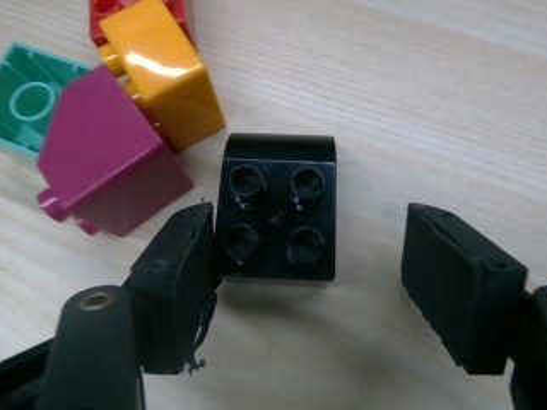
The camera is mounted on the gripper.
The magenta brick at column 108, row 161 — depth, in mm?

Roughly 94 millimetres

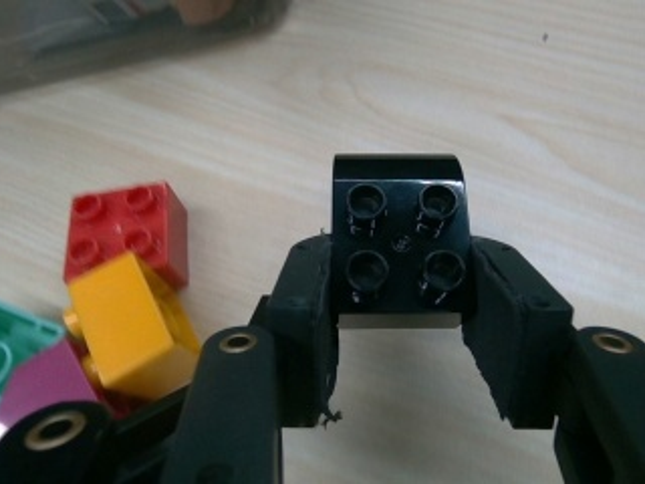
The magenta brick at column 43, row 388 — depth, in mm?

Roughly 114 millimetres

